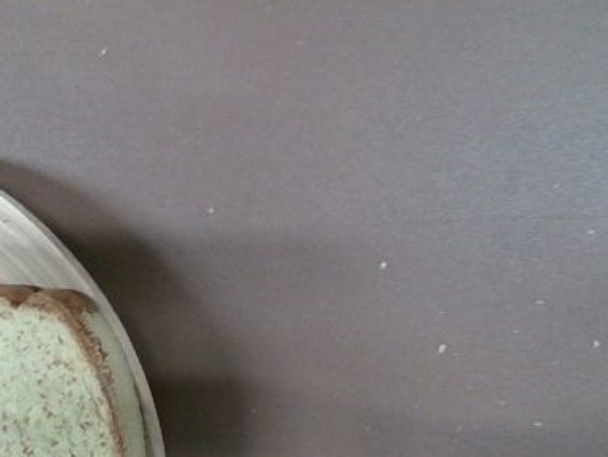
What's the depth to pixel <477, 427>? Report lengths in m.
Roughly 0.261 m
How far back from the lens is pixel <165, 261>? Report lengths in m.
Roughly 0.270 m
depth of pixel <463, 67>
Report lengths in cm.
Roughly 26.0 cm
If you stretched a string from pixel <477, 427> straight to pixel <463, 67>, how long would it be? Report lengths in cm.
Roughly 14.8 cm
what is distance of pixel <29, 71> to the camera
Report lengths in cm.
Roughly 27.3 cm
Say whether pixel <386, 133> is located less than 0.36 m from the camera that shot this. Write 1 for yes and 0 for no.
1
